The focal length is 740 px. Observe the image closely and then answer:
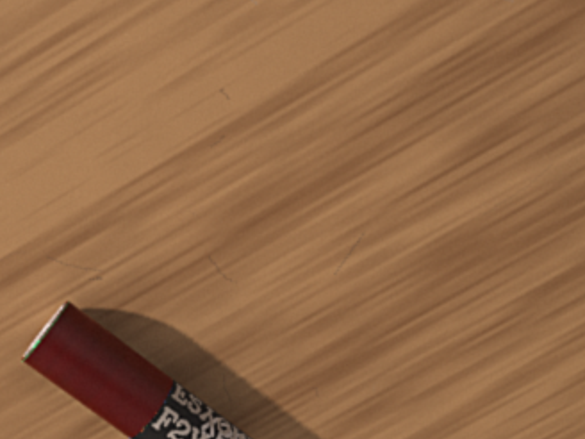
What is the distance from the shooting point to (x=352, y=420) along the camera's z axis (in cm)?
22.8

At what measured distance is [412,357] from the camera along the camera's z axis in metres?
0.228

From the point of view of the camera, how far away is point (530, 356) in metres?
0.234

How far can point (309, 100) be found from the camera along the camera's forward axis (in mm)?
213

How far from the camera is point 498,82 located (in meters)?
0.220

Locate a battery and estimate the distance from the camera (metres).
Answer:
(141, 402), 0.197 metres

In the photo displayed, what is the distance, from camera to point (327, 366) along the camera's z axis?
0.225 meters

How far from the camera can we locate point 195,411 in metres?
0.204
